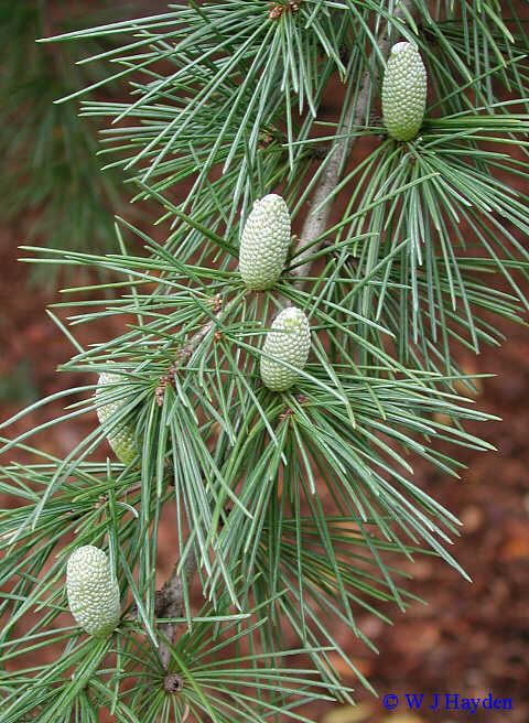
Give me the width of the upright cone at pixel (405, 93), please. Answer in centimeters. roughly 1.2 centimeters
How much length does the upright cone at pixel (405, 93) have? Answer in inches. Looks like 1.0 inches.
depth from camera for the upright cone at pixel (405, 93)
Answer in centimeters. Its depth is about 33.0 centimeters.
